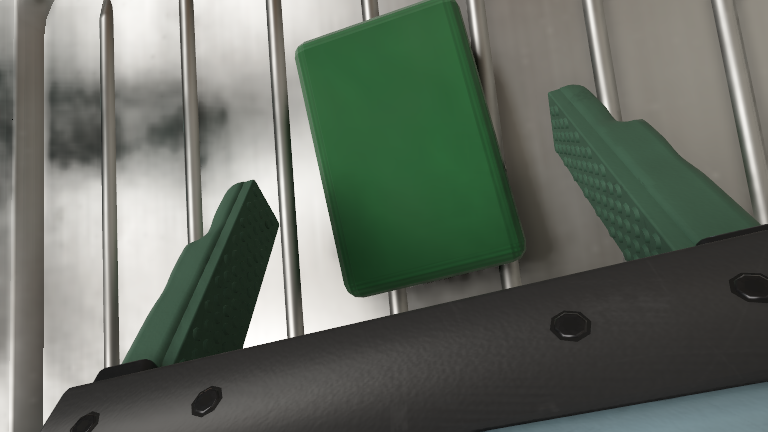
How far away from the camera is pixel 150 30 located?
230 millimetres

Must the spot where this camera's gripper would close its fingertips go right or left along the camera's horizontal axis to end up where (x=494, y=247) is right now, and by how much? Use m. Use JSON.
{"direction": "right", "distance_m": 0.030}

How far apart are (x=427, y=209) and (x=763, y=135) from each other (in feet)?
0.411

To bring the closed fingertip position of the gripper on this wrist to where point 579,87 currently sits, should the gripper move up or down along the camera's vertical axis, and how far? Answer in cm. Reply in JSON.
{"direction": "up", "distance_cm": 1.9}

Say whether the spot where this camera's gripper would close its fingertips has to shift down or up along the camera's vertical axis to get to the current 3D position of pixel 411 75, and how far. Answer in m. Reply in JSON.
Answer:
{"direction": "up", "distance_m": 0.033}

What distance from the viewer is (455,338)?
2.42 inches

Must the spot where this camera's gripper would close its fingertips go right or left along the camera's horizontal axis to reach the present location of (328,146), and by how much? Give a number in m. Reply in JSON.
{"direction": "left", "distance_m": 0.026}

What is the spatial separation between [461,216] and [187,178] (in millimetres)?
130

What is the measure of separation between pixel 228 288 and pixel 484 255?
80 millimetres

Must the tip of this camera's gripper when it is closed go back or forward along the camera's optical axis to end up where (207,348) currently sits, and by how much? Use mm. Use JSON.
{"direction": "back", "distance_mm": 46}

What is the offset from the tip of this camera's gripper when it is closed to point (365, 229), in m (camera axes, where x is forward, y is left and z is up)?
(0.011, 0.012, -0.022)

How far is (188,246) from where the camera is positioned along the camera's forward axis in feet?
0.428

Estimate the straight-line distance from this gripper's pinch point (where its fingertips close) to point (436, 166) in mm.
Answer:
15

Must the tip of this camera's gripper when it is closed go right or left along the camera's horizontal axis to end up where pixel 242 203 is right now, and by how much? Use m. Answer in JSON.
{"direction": "left", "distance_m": 0.049}

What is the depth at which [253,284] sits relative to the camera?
0.135m

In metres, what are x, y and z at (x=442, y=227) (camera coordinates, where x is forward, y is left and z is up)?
(0.157, -0.020, -0.004)

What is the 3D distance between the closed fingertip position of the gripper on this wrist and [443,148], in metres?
0.018

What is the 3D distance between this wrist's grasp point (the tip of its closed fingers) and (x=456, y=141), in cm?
2.2

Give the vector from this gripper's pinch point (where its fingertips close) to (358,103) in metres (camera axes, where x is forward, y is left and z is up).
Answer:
(0.017, 0.015, 0.024)

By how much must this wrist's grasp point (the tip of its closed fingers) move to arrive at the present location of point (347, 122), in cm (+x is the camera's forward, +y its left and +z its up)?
(1.7, 1.9, 1.7)
